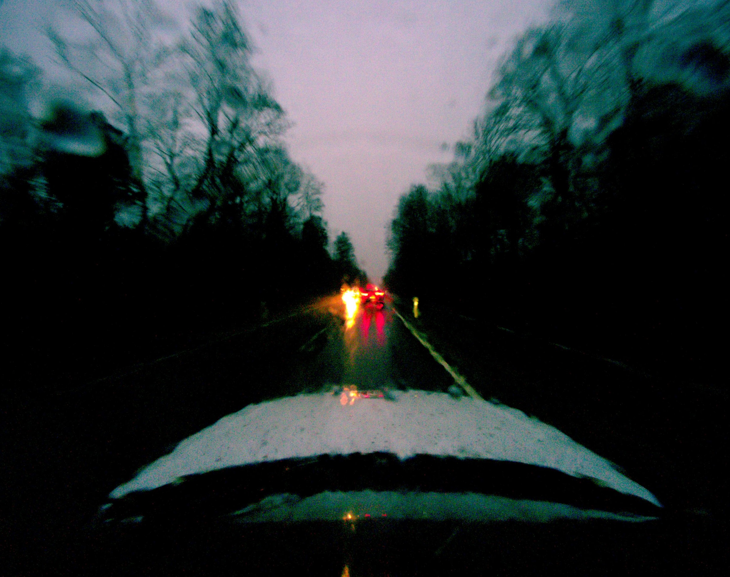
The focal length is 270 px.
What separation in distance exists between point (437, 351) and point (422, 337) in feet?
5.99

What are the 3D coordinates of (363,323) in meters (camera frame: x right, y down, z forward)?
(-0.54, 2.72, 20.93)

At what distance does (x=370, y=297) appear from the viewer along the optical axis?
21.0m

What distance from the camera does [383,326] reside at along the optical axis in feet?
68.3

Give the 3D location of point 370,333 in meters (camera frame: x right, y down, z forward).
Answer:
(0.03, 3.53, 20.85)

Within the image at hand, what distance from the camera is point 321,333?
9.60 meters

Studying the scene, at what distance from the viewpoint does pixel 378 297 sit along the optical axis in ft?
68.9

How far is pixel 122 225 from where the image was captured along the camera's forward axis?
1851cm

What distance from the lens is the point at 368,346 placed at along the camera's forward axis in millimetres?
7240

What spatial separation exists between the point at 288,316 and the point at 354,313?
531 cm

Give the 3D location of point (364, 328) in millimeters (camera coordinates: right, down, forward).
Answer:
(-393, 3109, 20792)

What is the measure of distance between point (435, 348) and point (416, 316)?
27.4ft

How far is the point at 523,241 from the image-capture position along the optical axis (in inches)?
642

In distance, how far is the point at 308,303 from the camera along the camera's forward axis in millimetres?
41365

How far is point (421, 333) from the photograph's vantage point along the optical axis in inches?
340
